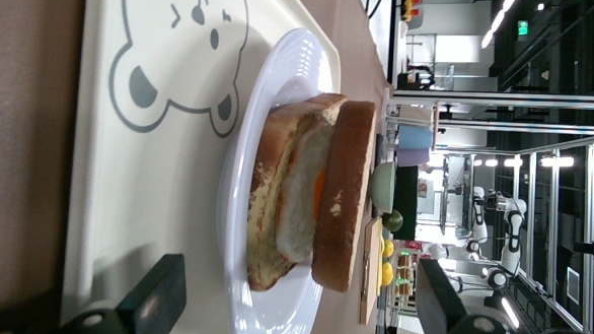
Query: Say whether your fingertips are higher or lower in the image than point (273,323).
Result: The fingertips are higher in the image.
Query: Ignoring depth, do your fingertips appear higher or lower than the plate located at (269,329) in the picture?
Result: The fingertips are higher in the picture.
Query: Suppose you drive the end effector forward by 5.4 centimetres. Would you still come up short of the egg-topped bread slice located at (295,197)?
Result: no
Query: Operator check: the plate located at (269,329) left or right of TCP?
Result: I'm going with left.
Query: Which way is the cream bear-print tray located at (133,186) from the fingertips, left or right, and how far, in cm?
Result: It comes to 6.5 centimetres to the left.
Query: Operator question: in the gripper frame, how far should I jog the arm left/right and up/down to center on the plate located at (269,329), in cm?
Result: You'd move 2.5 centimetres to the left and 6.3 centimetres down.
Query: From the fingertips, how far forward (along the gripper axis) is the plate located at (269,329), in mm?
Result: The plate located at (269,329): 66 millimetres.
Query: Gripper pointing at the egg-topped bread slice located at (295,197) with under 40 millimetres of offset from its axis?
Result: yes
